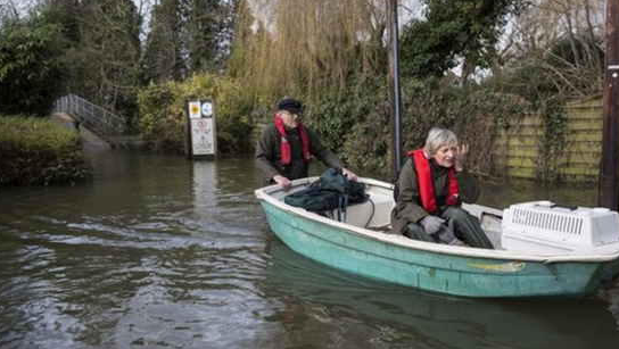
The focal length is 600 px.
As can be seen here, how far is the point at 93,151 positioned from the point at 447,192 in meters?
18.7

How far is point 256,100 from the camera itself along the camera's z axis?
59.8ft

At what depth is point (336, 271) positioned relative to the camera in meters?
5.88

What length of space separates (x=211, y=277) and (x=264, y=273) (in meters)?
0.54

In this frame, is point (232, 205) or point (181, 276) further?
point (232, 205)

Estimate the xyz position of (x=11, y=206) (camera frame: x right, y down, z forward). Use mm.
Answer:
(-4678, 501, 9476)

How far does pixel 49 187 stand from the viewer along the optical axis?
37.3ft

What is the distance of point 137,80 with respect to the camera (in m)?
26.9

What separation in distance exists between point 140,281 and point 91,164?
7.73 meters

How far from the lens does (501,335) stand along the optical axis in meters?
4.36

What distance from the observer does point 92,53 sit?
26594 mm

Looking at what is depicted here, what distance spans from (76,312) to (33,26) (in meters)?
15.0

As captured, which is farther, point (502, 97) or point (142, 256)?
point (502, 97)

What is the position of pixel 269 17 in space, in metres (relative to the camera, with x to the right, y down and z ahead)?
(-0.94, -3.68, 13.97)

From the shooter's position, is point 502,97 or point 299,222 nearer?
point 299,222

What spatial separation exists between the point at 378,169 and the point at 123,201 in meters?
5.82

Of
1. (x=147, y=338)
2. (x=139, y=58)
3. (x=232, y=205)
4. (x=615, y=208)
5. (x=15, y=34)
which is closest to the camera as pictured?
(x=147, y=338)

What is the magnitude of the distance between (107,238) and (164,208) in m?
2.17

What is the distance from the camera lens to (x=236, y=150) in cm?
1995

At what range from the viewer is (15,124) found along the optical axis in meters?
11.7

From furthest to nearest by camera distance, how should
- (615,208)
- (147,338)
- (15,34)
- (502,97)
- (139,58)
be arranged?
1. (139,58)
2. (15,34)
3. (502,97)
4. (615,208)
5. (147,338)

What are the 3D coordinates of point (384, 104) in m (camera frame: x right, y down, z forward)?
(1.71, -1.62, 13.63)

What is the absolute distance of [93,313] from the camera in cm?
495
